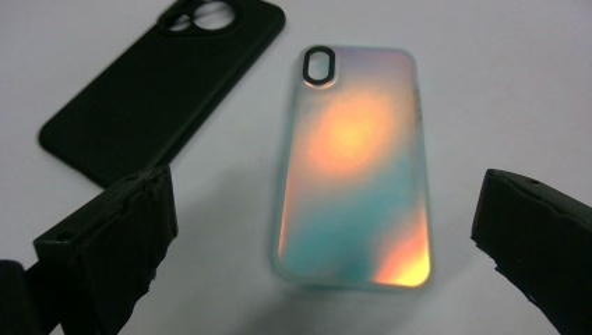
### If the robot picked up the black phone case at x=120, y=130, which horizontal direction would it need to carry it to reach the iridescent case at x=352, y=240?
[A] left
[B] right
[B]

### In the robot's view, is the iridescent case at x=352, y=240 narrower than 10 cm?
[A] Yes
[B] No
[A]

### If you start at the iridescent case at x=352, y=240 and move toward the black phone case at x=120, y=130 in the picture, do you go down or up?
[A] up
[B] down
[A]

